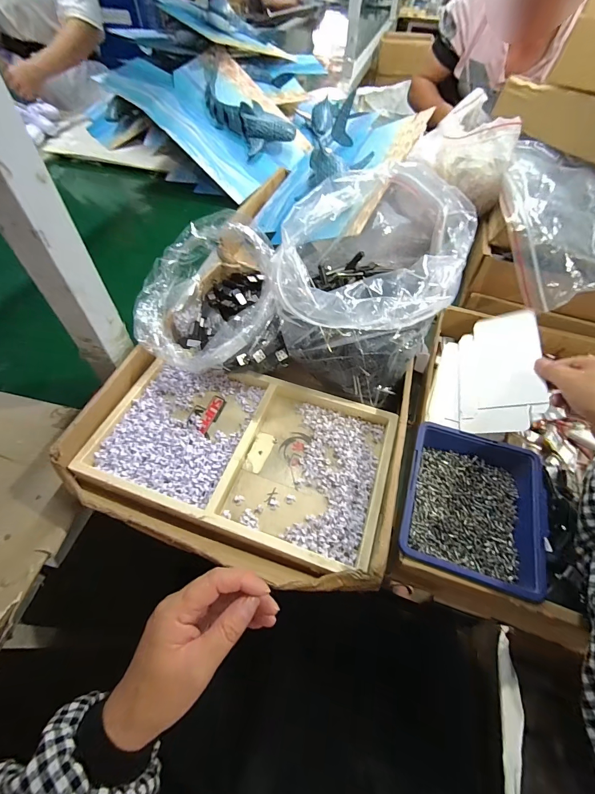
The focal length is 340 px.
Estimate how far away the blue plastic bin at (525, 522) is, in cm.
33.8
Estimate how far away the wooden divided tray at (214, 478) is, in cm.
39.4
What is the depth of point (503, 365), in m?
0.420
